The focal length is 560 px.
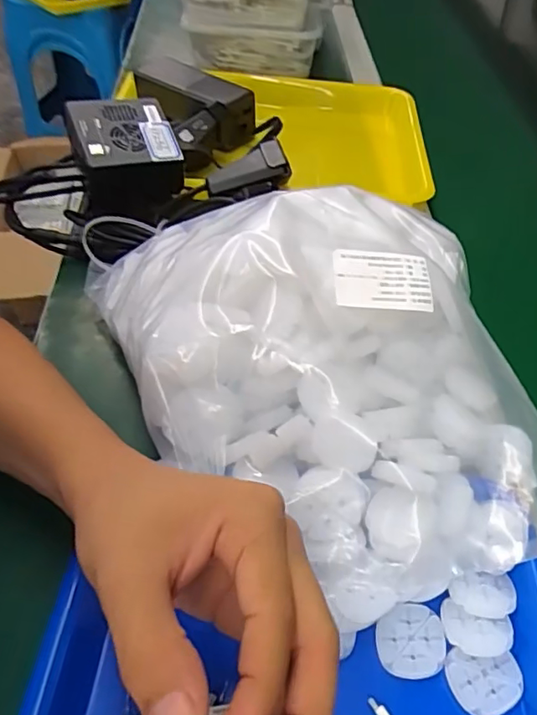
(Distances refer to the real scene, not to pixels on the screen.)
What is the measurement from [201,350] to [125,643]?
6.50 inches

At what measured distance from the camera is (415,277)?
33.5cm

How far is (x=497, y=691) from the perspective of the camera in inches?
10.00

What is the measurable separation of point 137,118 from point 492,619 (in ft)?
1.51

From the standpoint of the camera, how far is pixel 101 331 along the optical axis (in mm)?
454

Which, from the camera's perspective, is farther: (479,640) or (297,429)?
(297,429)

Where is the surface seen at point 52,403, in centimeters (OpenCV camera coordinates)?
(-10.6, 2.4, 29.6)

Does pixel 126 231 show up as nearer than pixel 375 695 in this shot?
No

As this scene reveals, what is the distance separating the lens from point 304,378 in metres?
0.33

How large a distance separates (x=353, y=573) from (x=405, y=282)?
0.562ft

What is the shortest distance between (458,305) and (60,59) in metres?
1.79

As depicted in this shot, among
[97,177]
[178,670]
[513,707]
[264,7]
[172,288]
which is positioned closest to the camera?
[178,670]

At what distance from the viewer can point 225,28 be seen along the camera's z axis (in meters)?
0.72

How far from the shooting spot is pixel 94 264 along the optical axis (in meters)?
0.46

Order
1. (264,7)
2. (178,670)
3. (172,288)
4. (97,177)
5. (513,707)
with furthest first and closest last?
(264,7) → (97,177) → (172,288) → (513,707) → (178,670)

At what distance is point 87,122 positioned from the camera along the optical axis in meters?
0.49

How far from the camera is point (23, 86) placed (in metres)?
1.86

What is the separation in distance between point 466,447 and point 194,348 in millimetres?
165

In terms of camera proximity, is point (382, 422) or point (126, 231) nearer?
point (382, 422)

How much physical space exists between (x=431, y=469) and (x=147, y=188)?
0.34m

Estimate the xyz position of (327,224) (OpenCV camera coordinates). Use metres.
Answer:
(0.039, -0.083, 0.357)

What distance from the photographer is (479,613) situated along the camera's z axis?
10.71 inches

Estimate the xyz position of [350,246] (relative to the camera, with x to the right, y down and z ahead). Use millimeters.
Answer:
(52, -67, 343)
